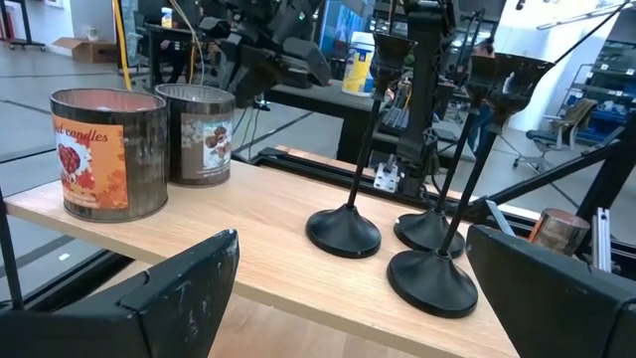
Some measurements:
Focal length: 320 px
To point right at the orange label, I need to shift 6.6 inches left and 0.3 inches up.
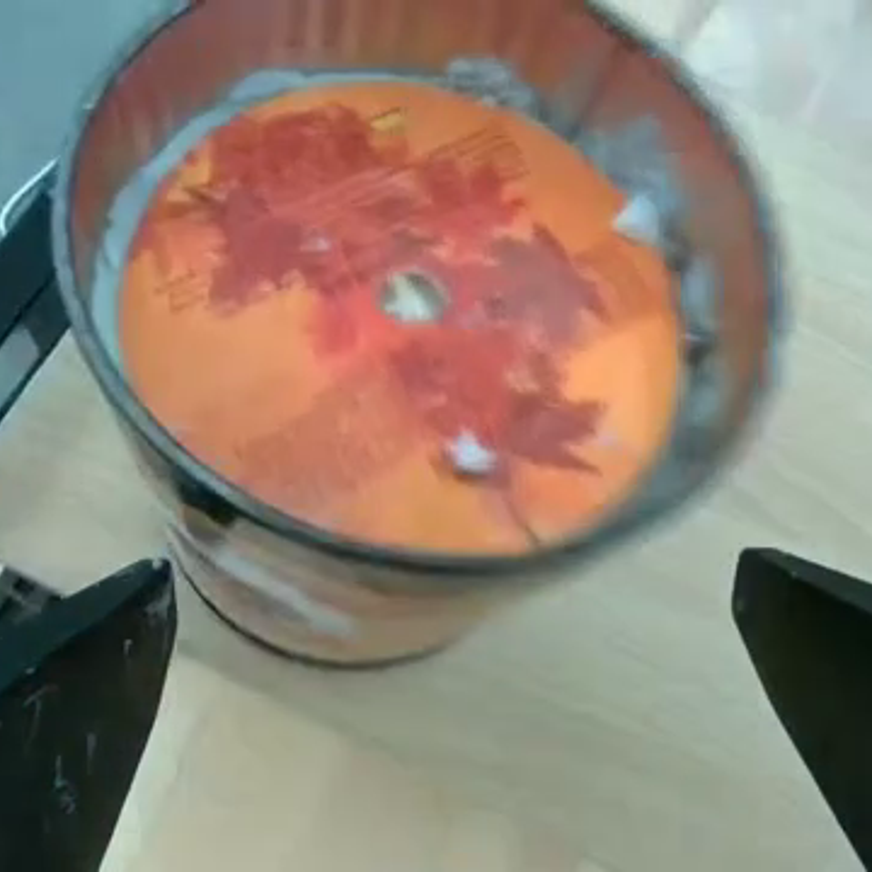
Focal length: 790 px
To point right at the orange label, I need to shift 0.3 inches left and 1.5 inches up.
